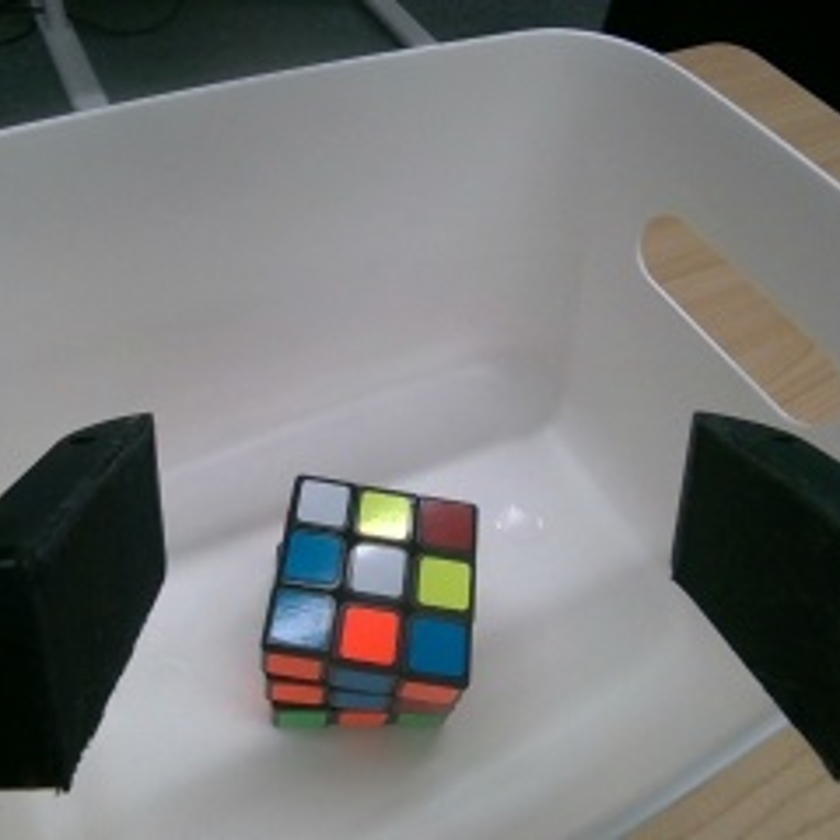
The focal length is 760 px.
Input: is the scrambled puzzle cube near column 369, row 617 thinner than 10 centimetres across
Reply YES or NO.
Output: YES
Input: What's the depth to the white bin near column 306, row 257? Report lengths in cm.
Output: The white bin near column 306, row 257 sits about 24.8 centimetres away.
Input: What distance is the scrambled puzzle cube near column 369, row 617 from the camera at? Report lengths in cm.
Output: The camera is 20.6 centimetres from the scrambled puzzle cube near column 369, row 617.
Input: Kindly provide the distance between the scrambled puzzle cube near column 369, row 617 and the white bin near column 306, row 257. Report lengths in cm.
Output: Somewhere around 11.6 centimetres.
